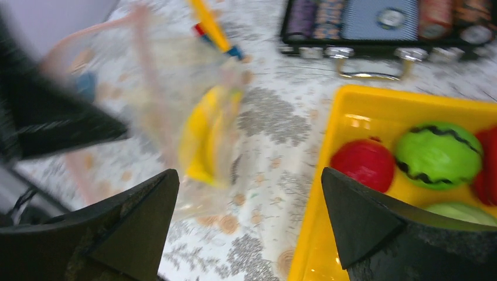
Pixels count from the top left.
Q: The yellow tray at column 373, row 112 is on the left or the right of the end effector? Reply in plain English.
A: Aligning the TCP with the yellow tray at column 373, row 112 requires a shift to the right.
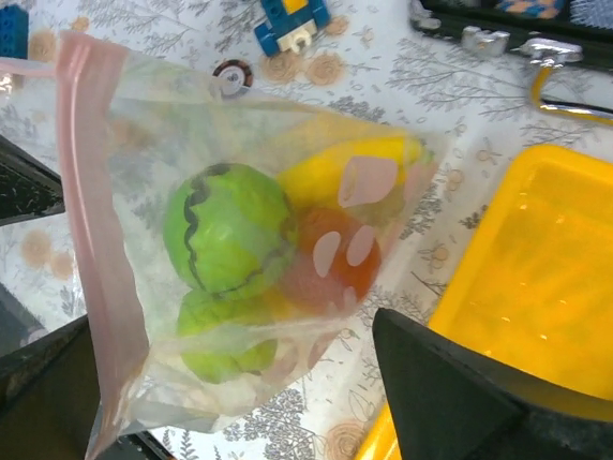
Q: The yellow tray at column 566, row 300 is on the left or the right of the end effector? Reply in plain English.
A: Aligning the TCP with the yellow tray at column 566, row 300 requires a shift to the right.
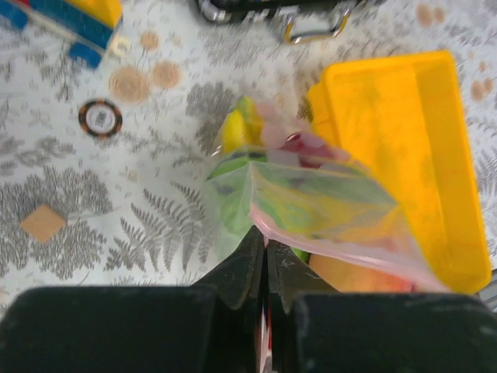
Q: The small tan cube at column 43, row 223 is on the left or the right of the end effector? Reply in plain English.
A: Aligning the TCP with the small tan cube at column 43, row 223 requires a shift to the left.
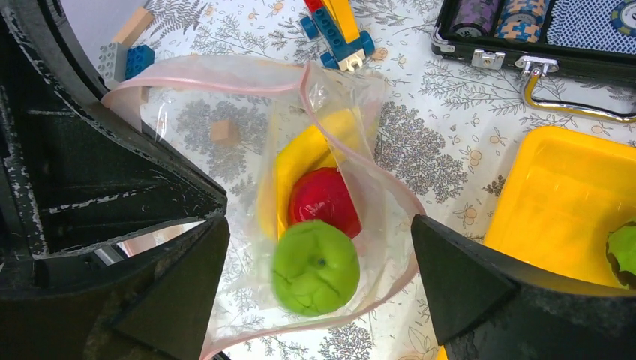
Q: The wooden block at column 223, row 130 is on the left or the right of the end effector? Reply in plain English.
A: Aligning the TCP with the wooden block at column 223, row 130 requires a shift to the left.
